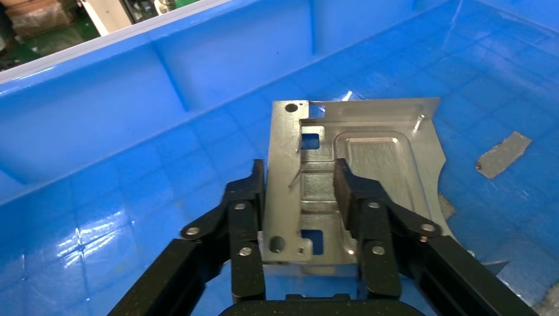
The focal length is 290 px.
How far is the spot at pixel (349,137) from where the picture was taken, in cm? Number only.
23.7
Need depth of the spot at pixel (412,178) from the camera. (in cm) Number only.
20.7
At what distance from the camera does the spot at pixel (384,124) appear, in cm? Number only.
24.5
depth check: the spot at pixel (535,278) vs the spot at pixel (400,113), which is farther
spot at pixel (400,113)
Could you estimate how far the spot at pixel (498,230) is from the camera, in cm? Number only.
19.5
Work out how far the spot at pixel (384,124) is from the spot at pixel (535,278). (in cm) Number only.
14.2
